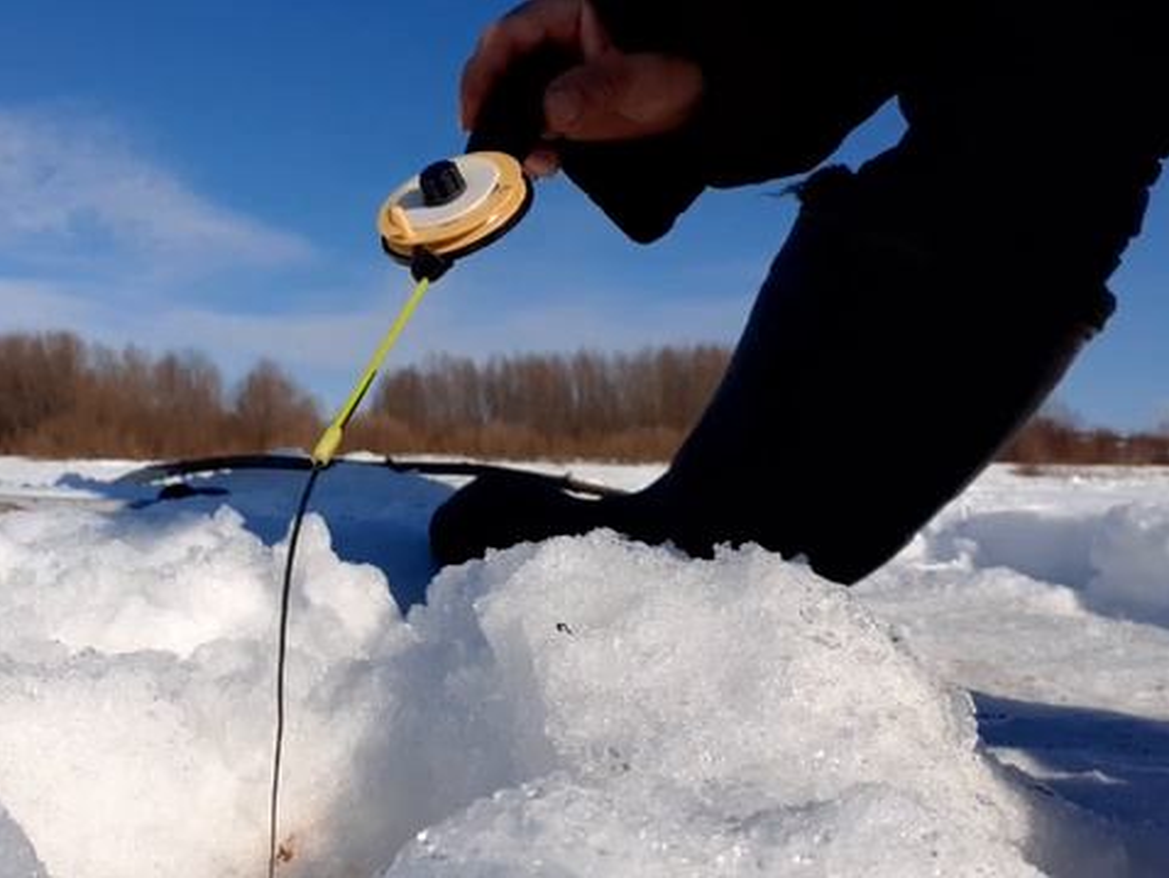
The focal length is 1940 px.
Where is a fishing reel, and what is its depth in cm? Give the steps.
Pixel: (473, 177)
Edge pixels: (409, 265), (566, 55)
Size in the image = sqrt((566 - 409)**2 + (265 - 55)**2) = 262 px
Actual size ~ 11.0 cm
Distance from the camera = focal length * actual size / size in the image = 1940 * 11.0 / 262 = 81.5 cm
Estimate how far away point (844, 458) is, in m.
0.960
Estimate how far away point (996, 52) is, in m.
0.912
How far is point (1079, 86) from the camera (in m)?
0.890
